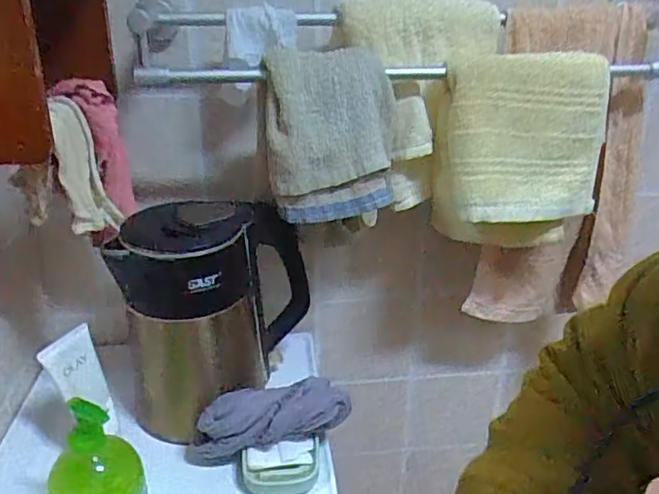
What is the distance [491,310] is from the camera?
0.77m

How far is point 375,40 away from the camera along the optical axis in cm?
61.8

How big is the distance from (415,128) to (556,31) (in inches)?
7.79

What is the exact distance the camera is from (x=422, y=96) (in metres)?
0.63

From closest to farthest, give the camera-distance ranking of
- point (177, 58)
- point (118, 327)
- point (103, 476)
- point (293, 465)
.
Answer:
point (103, 476)
point (293, 465)
point (177, 58)
point (118, 327)

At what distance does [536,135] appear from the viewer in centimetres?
61.6

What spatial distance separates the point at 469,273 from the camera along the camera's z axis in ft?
2.78

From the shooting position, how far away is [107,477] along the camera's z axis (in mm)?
509

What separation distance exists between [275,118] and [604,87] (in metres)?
0.35

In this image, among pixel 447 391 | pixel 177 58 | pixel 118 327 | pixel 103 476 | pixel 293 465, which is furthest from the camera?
pixel 447 391

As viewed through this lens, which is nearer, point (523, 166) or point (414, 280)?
point (523, 166)

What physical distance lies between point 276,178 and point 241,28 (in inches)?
6.95

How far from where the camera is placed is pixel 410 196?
66.9 cm

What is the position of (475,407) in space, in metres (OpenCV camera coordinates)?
(0.240, 0.263, 0.934)

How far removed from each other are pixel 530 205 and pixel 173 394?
1.534 ft

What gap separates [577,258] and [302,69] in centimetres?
42.4

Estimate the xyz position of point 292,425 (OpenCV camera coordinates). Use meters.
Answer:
(-0.039, 0.188, 0.599)

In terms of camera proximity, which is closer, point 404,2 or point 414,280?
point 404,2

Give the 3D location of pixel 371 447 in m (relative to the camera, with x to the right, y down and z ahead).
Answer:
(0.069, 0.327, 0.932)

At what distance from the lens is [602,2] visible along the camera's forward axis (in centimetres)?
68.1

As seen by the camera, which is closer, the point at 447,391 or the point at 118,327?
the point at 118,327

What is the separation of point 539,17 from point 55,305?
696 millimetres

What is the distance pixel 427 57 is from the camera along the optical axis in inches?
24.27
